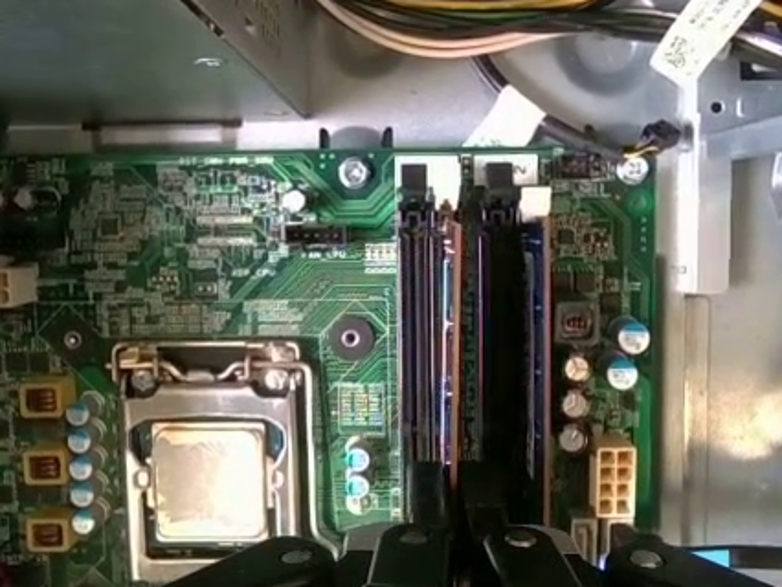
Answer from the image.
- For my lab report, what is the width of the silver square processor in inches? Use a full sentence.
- The real width of the silver square processor is roughly 1.2 inches.
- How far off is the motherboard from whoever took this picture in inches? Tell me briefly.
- The depth at the motherboard is 7.7 inches.
